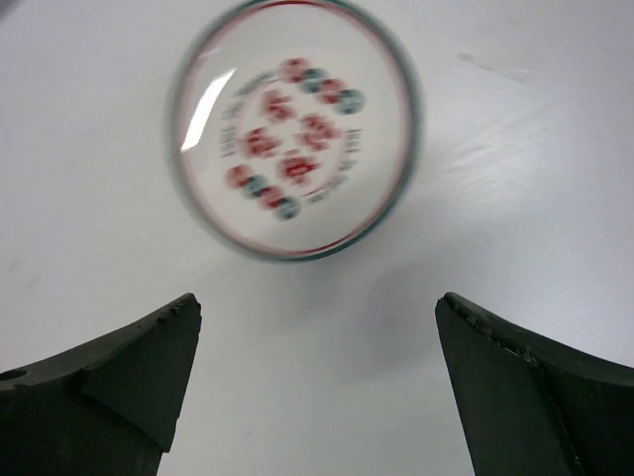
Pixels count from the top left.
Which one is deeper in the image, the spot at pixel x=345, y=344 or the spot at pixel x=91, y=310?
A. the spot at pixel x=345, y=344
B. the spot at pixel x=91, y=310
B
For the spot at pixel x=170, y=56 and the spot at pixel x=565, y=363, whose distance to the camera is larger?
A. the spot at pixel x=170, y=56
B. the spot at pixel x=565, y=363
A
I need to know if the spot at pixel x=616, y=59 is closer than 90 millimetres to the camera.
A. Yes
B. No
B
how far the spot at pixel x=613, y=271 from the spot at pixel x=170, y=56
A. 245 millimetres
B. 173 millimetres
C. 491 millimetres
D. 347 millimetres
D
